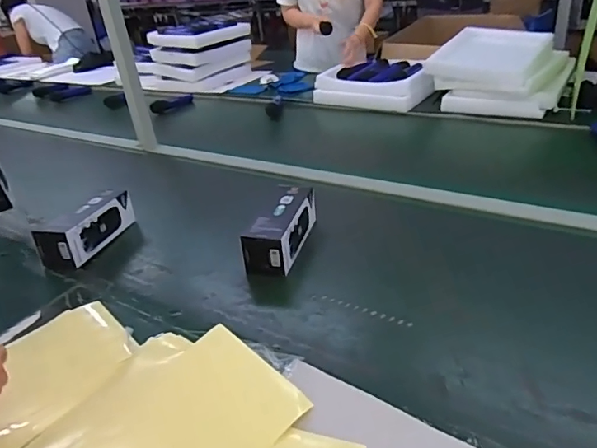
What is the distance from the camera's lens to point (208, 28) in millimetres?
2058

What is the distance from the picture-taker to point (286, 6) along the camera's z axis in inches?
81.57

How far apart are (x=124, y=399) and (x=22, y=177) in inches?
44.32

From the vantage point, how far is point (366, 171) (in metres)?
1.694

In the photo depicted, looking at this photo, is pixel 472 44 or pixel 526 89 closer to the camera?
pixel 526 89

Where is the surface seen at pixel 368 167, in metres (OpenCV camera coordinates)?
(0.253, -0.205, 1.690)

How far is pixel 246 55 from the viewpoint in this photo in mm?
2205

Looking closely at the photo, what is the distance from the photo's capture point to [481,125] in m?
1.450

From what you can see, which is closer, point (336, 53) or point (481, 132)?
point (481, 132)

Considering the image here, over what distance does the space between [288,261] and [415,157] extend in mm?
966

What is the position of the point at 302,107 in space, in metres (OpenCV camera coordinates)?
(0.013, -0.422, 1.687)

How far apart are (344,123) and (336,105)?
2.61 inches

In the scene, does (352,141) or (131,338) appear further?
(352,141)

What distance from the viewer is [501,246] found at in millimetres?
967

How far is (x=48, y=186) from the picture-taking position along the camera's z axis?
1.393 m

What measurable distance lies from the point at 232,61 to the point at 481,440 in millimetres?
1974

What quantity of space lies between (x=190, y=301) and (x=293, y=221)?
219mm

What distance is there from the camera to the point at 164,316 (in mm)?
710

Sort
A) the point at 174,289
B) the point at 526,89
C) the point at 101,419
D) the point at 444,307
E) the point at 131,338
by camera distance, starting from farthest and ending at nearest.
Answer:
the point at 526,89
the point at 444,307
the point at 174,289
the point at 131,338
the point at 101,419

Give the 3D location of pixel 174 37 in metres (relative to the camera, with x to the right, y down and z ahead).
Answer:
(-0.534, -0.803, 2.004)

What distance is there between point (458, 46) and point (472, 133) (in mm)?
321

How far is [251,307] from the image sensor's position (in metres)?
0.721

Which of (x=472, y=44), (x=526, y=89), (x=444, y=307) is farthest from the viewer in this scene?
(x=472, y=44)
